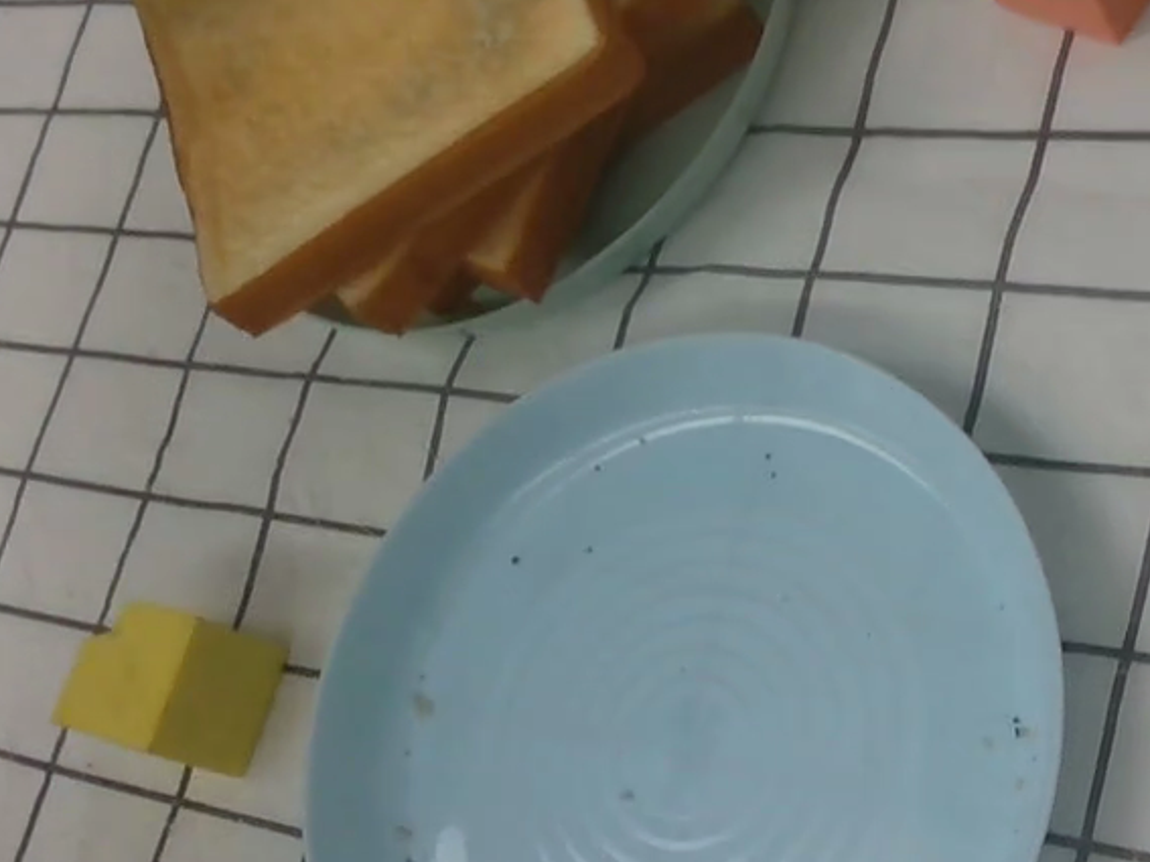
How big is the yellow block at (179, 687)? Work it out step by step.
Actual span ≈ 4.9 cm
Edges: (80, 655), (265, 715)
Span in pixels = √((265 − 80)² + (715 − 655)²) = 194 px
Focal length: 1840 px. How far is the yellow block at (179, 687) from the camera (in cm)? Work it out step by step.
Depth = focal length × actual span / span in pixels = 1840 × 4.9 / 194 = 46.5 cm
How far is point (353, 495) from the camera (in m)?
0.50
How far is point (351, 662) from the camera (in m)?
0.45
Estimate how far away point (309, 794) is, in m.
0.44
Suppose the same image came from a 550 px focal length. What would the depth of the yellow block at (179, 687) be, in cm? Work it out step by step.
Depth = focal length × actual span / span in pixels = 550 × 4.9 / 194 = 13.9 cm
